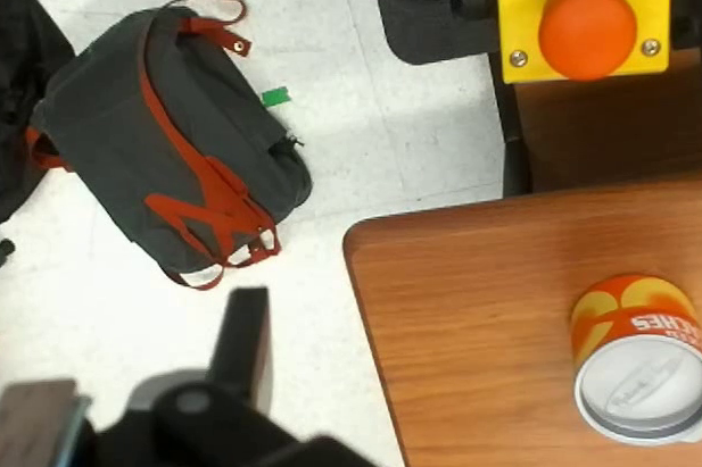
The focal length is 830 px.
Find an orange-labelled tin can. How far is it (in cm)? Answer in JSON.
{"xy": [646, 382], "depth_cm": 40.9}
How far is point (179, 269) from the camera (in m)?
1.315
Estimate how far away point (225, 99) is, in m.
1.239
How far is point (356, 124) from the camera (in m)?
1.364
